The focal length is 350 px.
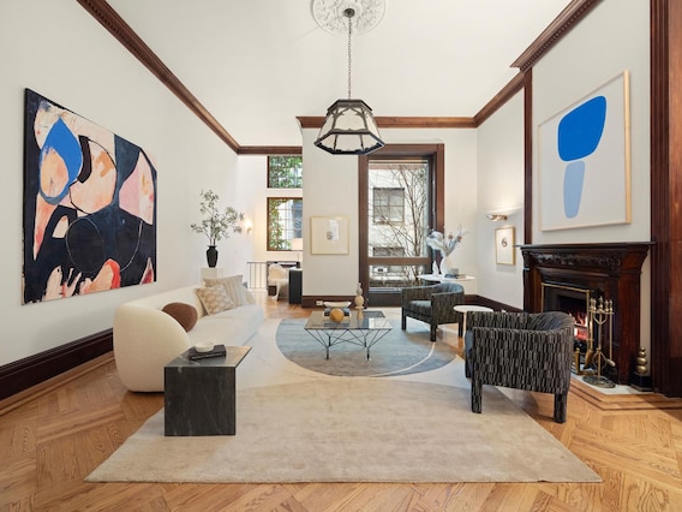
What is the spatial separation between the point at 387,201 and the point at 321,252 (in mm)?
1747

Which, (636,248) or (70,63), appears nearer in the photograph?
(636,248)

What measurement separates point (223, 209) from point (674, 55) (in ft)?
24.8

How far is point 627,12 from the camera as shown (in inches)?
118

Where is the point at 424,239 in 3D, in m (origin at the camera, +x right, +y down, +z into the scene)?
(1.74, -0.34, 7.18)

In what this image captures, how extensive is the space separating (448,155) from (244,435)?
6283 mm

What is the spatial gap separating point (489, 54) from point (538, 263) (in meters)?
2.87

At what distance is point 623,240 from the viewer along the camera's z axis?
306 centimetres

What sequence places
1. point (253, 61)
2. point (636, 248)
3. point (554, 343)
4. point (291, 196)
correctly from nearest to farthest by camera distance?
point (554, 343) < point (636, 248) < point (253, 61) < point (291, 196)

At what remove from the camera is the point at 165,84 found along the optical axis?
5253 mm

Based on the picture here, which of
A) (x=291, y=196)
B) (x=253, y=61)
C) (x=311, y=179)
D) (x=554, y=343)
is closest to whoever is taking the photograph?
(x=554, y=343)

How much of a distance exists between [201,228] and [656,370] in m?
6.45

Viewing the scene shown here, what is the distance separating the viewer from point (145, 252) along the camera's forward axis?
15.5ft

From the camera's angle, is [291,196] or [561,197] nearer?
[561,197]

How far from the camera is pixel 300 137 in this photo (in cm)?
819

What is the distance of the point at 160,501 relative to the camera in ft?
5.63

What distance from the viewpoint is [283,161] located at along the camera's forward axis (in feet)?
37.4

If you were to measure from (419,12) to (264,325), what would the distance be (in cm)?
457

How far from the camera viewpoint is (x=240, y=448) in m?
2.12

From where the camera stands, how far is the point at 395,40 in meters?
4.31

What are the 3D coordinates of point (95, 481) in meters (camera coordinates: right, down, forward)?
(-1.27, 1.17, 1.85)

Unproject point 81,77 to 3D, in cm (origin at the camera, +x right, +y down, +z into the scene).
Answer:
(-259, -178, 357)

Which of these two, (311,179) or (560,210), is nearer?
(560,210)
